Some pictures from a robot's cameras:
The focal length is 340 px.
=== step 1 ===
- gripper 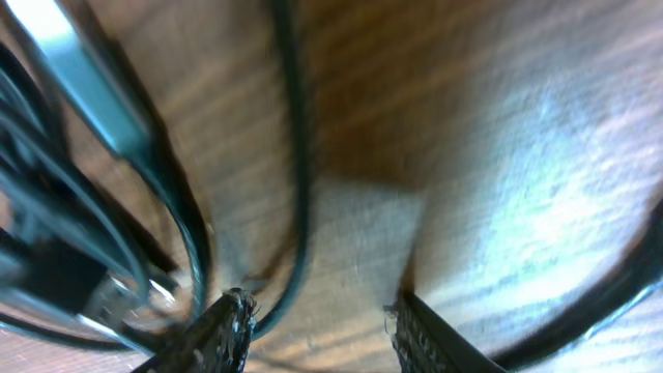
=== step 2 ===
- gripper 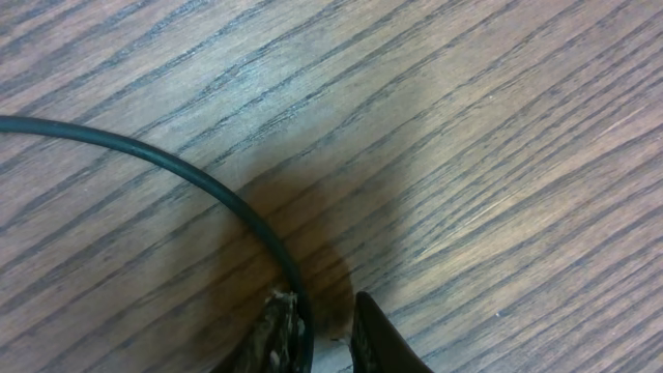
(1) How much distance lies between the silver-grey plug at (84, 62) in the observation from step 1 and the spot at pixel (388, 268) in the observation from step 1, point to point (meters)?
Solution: Approximately 0.083 m
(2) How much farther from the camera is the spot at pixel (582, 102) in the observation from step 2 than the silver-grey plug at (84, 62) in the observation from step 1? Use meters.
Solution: 0.044 m
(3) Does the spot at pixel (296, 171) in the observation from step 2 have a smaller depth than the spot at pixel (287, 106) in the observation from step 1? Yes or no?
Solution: No
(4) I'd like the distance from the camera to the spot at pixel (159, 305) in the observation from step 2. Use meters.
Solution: Approximately 0.093 m
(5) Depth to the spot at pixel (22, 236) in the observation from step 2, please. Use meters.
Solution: Approximately 0.088 m
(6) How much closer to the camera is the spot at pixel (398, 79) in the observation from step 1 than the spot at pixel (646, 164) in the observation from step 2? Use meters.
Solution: 0.050 m
